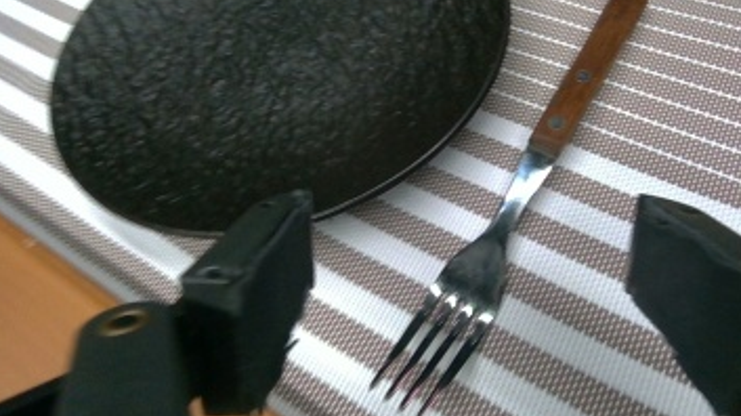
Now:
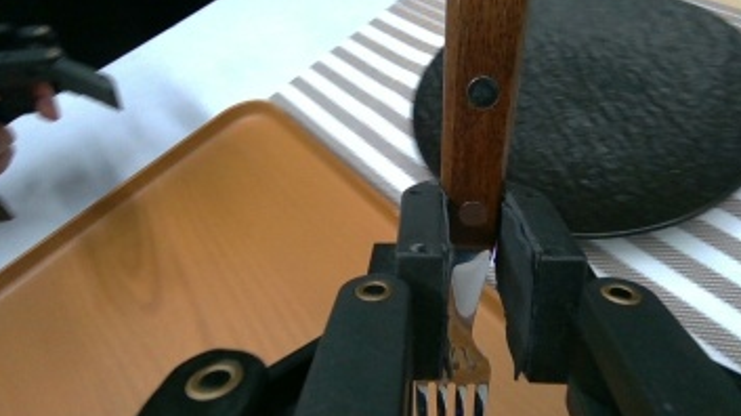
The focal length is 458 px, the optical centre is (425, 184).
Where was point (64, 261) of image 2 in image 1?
out of view
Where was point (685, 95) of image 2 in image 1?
[413, 12]
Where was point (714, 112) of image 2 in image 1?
[444, 29]
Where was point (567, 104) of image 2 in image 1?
[277, 44]
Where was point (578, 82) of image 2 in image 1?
[291, 14]
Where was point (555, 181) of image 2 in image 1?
[252, 154]
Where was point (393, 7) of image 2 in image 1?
out of view
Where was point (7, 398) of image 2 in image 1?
out of view
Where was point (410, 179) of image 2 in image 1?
[72, 185]
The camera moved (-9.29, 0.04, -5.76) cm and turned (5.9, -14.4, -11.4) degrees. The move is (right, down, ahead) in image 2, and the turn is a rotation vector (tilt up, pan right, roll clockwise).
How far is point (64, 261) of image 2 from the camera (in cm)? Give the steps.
In image 1: out of view, so can't triangulate
Depth by eye ~ 31.7 cm
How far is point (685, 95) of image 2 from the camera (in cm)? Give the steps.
In image 1: (413, 12)
Lens distortion: small
With the camera's turn undone = (413, 12) rotated by (-5.9, 14.4, 11.4) degrees = (558, 72)
Disparity in x = 558 - 685 = -127 px
Pixels from centre = 558 - 425 = 133 px
Depth = (focal length * move right - pixels from centre * move ahead) / disparity = (458 * (-9.29) - 133 * (-5.76)) / (-127) = (-4254.82 - (-766.08)) / (-127) = -3488.74 / (-127) = 27.5 cm
